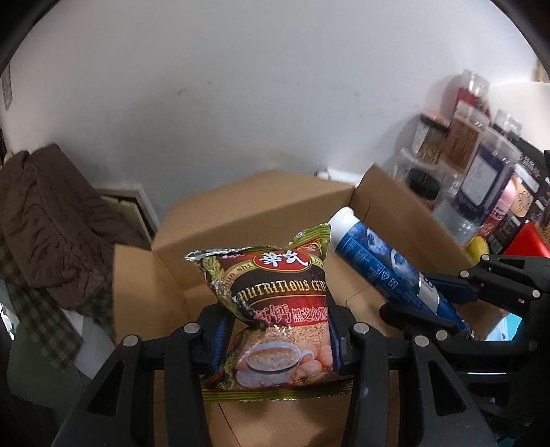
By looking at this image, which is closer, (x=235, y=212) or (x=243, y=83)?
(x=235, y=212)

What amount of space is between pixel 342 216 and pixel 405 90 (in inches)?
12.64

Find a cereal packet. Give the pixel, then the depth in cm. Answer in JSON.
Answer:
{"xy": [278, 309], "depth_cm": 7.3}

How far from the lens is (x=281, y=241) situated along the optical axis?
24.7 centimetres

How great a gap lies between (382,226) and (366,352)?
182 millimetres

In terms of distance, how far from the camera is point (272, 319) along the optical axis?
0.071 meters

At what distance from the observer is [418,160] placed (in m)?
0.289

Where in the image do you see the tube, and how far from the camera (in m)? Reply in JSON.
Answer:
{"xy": [382, 264], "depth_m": 0.113}

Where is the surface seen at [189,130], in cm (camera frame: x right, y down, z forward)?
(-18.9, -22.6, 40.3)

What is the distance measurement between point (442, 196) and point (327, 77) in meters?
0.261

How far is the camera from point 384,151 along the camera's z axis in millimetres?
350

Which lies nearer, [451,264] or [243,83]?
[451,264]

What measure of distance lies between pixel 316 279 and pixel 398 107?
0.368 meters

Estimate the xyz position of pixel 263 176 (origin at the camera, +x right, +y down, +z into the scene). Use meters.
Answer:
(-0.021, -0.107, 0.392)

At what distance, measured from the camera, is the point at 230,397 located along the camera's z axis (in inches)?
2.40

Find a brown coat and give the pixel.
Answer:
(45, 219)

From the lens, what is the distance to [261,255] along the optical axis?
9.0 centimetres

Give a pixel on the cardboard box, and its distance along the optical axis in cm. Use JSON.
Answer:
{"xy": [267, 203], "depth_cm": 21.4}

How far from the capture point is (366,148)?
1.170 ft

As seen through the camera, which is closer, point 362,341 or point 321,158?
point 362,341

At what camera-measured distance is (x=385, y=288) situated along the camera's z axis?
11.2cm
